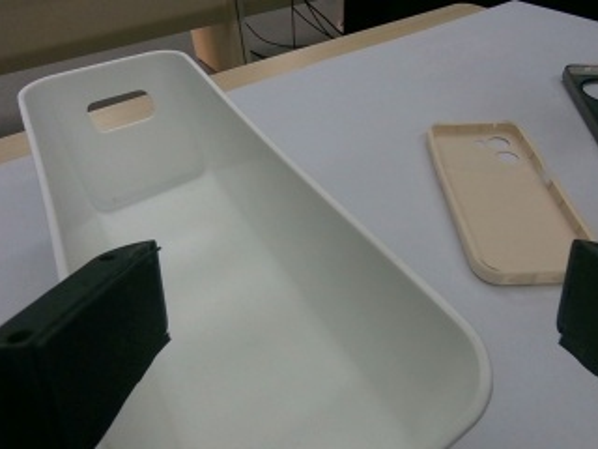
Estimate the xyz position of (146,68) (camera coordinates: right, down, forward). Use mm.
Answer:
(-98, -102, 271)

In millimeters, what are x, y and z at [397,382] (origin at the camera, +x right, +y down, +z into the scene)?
(42, 67, 170)

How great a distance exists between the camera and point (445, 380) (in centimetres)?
12.9

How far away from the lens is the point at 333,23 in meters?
1.94

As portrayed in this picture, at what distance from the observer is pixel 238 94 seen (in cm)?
42.9

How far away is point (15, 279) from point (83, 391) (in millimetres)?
247

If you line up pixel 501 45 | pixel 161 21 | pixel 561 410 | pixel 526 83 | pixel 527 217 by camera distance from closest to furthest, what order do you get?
pixel 561 410
pixel 527 217
pixel 526 83
pixel 501 45
pixel 161 21

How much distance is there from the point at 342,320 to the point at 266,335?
1.83 inches

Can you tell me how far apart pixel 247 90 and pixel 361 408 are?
34.7cm

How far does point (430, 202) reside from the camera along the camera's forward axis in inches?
11.39

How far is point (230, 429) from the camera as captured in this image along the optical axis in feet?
0.61

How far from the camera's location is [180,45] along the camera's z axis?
2252 millimetres

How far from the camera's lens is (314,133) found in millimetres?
365

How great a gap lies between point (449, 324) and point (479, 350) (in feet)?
0.04

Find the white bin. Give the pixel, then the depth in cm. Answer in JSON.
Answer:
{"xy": [242, 272], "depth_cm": 25.3}

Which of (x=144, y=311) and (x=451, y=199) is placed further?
(x=451, y=199)

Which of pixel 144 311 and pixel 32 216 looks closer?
pixel 144 311

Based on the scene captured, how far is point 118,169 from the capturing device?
0.30 m
